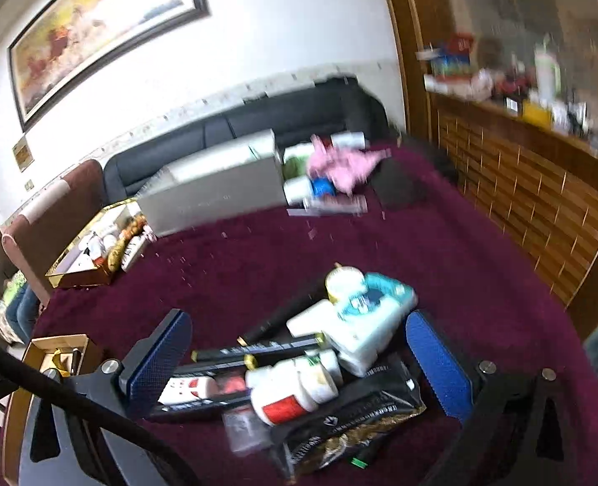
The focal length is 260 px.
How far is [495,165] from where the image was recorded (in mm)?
714

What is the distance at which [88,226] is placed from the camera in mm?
527

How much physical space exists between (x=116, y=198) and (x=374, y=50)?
6.359ft

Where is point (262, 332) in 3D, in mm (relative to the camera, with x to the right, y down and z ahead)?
(-37, 90, 248)

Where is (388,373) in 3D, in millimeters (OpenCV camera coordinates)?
(67, 98, 167)

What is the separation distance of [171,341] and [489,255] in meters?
0.341

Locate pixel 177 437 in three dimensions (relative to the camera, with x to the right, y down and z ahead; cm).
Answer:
(-11.4, 18.4, 17.1)

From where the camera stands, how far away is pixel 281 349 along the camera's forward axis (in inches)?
8.20

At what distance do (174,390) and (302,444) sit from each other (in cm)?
12.8

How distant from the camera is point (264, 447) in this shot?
148 mm

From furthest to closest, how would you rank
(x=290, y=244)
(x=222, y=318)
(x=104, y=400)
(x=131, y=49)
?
(x=131, y=49), (x=290, y=244), (x=222, y=318), (x=104, y=400)

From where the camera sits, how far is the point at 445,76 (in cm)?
79.4

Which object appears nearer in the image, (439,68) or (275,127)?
(439,68)

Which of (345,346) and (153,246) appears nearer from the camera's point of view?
(345,346)

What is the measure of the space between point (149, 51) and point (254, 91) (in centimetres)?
80.2

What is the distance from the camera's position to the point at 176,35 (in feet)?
3.549

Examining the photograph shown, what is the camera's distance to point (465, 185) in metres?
0.960

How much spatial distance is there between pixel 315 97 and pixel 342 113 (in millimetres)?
183

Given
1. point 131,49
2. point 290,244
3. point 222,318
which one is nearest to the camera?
point 222,318

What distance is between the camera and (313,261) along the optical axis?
0.331 meters

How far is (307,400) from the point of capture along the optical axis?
0.478ft

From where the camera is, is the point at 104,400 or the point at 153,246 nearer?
the point at 104,400

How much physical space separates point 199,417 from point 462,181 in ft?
4.065
